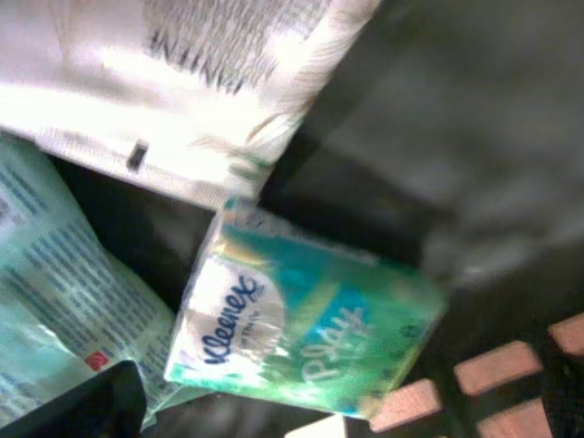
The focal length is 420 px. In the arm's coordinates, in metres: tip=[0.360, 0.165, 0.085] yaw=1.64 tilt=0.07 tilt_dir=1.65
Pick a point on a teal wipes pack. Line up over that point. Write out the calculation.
Teal wipes pack: pixel (310, 318)
Where the gripper would land: (336, 303)
Gap right in the image ≈ -0.007 m
Gap up in the image ≈ -0.004 m
Image right, in the arm's axes = (cos(yaw), sin(yaw)) = (cos(1.64), sin(1.64)) = (-0.069, 0.998)
Image up, in the arm's axes = (-sin(yaw), cos(yaw)) = (-0.998, -0.069)
Move = gap right · image right + gap up · image up = -0.007 · (-0.069, 0.998) + (-0.004) · (-0.998, -0.069) = (0.004, -0.007) m
New position = tip + move = (0.360, 0.165) + (0.004, -0.007) = (0.364, 0.158) m
Distance to move = √(0.004² + (-0.007)²) = 0.008 m
Already lined up (within 0.02 m)? 0.008 < 0.02, so yes
